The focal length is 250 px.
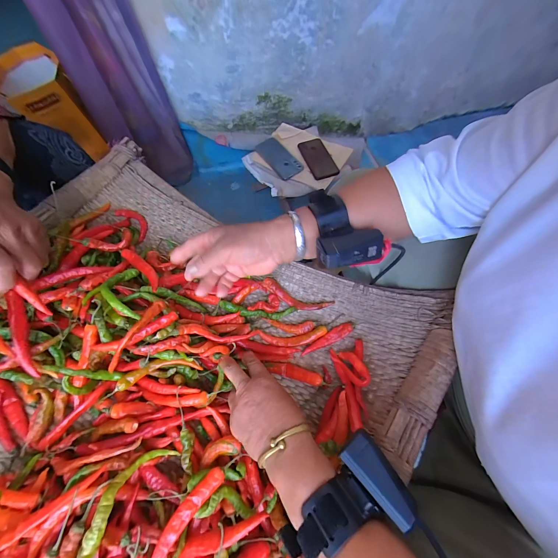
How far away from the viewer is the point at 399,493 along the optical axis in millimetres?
208

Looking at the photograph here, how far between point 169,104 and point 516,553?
3.437ft

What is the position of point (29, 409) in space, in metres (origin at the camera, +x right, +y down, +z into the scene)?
(-0.336, 0.176, 0.339)

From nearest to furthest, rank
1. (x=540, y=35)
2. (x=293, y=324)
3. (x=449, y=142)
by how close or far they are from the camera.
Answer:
(x=449, y=142)
(x=293, y=324)
(x=540, y=35)

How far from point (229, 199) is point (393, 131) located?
738mm

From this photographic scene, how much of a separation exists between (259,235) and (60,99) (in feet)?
2.926

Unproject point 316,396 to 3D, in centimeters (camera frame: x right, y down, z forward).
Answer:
(5.1, 16.2, 34.6)

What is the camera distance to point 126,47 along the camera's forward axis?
58.4 centimetres

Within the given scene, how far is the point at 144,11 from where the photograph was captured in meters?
0.555

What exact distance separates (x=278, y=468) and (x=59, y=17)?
0.858 m

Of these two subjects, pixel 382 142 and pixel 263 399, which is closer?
pixel 263 399

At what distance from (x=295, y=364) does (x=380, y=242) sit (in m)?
0.206

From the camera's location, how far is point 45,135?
39.0 cm

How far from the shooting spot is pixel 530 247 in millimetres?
205

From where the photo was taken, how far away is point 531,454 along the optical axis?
0.172m

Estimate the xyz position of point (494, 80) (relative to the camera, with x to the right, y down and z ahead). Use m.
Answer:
(0.823, -0.757, 0.960)

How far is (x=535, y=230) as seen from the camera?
0.203 meters

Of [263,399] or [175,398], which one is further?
[175,398]

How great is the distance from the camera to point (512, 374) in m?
0.200

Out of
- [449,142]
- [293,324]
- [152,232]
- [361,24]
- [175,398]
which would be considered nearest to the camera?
[449,142]

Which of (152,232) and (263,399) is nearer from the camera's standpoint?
(263,399)

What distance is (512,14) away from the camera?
0.792 meters

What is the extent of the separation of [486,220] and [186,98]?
83.0cm
